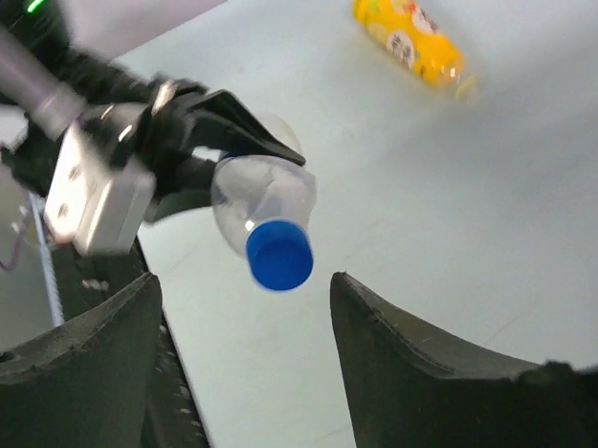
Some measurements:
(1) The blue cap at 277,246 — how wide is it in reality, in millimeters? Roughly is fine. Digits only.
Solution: 29
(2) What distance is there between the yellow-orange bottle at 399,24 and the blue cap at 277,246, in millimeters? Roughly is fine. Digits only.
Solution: 469
